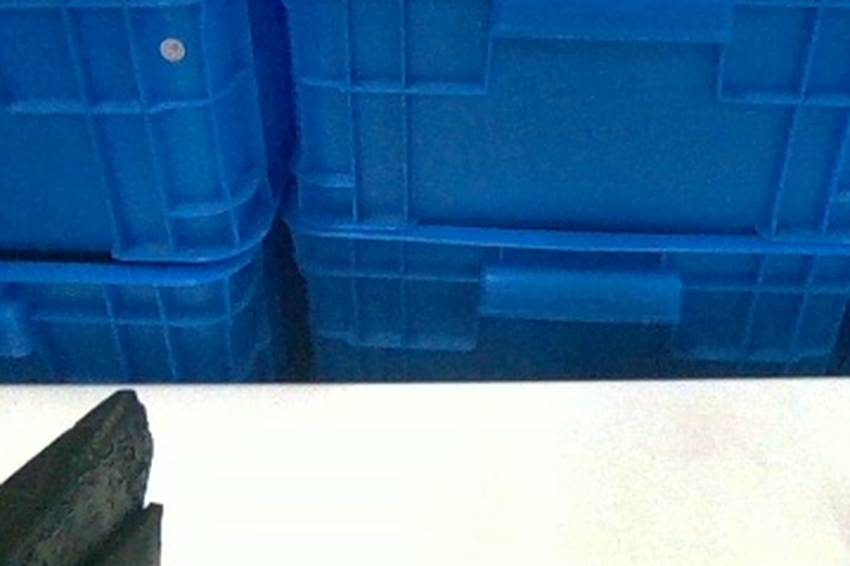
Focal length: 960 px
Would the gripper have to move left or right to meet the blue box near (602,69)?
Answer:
right
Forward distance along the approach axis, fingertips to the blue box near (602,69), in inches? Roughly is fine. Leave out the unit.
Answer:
13
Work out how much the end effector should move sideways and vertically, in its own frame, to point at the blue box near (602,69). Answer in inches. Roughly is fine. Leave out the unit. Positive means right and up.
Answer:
[2, -4]
